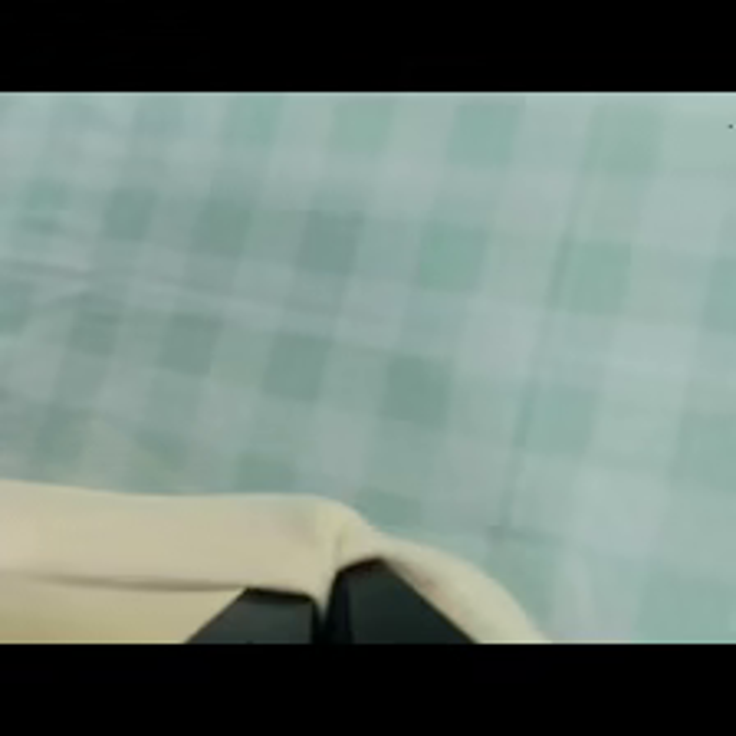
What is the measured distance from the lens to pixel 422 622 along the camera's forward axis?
138mm

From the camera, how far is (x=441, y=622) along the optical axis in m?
0.139

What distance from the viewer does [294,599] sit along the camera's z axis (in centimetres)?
14.9

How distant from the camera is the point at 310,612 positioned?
0.493 ft

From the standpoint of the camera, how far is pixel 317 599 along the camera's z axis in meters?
0.170

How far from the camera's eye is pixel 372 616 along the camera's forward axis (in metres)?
0.143

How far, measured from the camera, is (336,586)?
0.174 meters

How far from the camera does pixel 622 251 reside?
362 millimetres
